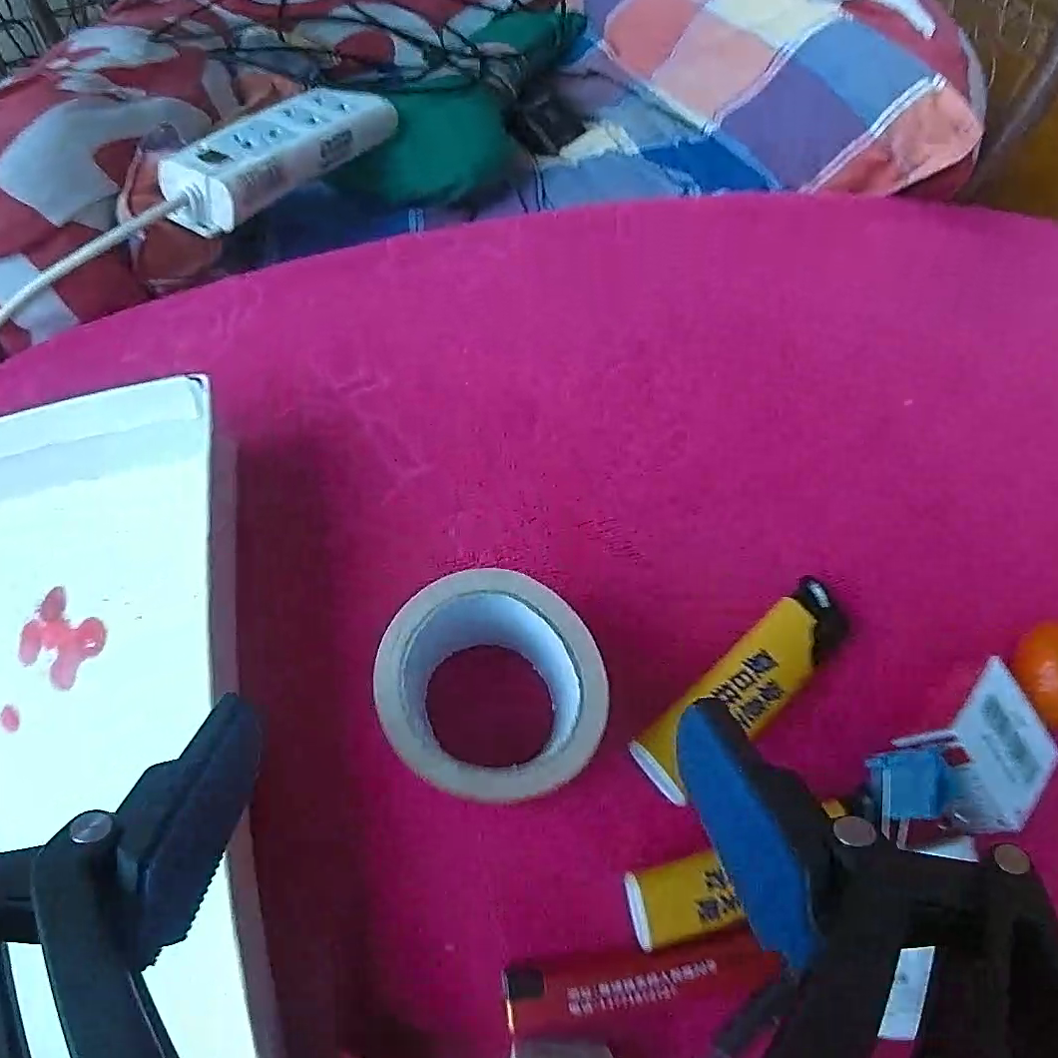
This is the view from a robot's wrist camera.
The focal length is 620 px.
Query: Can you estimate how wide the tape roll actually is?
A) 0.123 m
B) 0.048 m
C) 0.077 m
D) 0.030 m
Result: B
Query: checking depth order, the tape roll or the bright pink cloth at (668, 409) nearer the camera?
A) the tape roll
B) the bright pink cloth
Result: A
